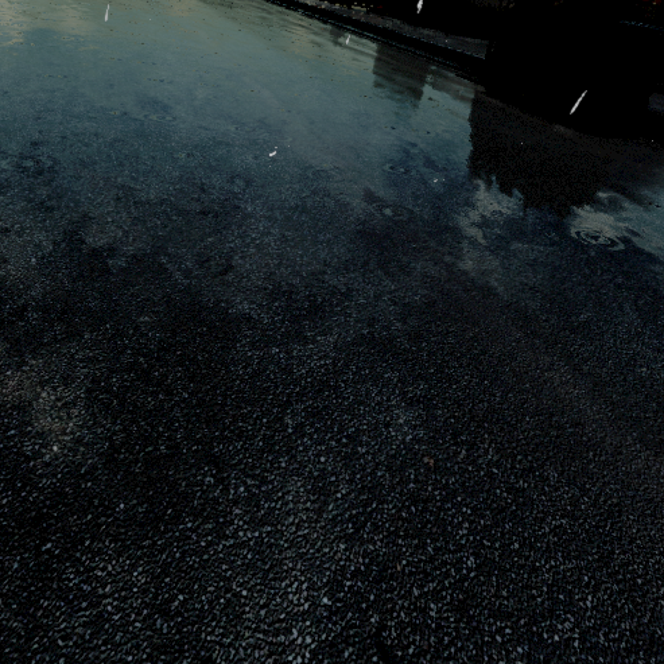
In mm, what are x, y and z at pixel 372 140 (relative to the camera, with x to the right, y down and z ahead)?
(392, -1786, 4239)

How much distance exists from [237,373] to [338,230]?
1.32 metres

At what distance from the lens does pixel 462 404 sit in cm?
150

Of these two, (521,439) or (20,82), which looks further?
(20,82)

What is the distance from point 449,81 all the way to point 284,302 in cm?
812

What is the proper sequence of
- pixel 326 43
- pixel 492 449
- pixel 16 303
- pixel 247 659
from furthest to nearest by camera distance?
1. pixel 326 43
2. pixel 16 303
3. pixel 492 449
4. pixel 247 659

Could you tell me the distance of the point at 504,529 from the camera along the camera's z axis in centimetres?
112

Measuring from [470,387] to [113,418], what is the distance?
1.21 m

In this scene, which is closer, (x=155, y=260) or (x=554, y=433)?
(x=554, y=433)

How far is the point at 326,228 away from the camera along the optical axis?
2557mm

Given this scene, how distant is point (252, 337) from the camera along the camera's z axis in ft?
5.52

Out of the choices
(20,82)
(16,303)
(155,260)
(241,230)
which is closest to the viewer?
(16,303)

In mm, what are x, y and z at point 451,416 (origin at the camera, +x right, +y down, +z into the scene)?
(415, 295, 1449)

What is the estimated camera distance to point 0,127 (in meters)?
3.25

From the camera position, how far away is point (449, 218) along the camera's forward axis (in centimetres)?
290

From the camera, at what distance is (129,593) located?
3.02 ft

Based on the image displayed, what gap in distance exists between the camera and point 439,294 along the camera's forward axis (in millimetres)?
2102

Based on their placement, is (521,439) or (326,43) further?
(326,43)

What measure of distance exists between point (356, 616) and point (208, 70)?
21.8 ft

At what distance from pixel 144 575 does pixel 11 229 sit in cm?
189

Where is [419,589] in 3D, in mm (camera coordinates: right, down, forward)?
(211, 619, 976)

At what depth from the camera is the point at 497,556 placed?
1058 mm

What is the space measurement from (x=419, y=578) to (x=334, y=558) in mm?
213
